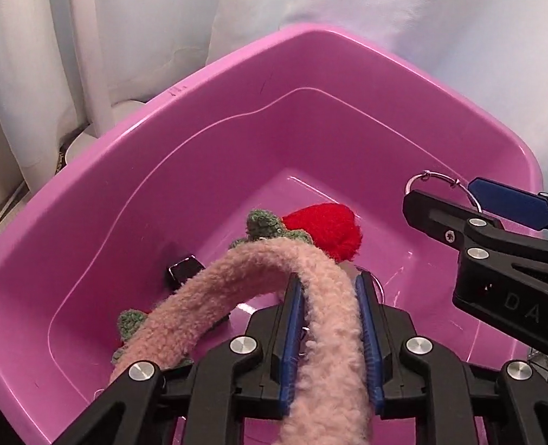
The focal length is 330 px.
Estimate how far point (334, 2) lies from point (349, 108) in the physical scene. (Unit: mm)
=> 105mm.
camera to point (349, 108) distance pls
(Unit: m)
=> 0.30m.
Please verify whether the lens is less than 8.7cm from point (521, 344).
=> No.
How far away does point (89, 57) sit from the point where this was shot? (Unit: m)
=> 0.27m.
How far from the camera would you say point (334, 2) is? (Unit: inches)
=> 9in.
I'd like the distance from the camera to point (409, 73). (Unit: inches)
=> 10in.
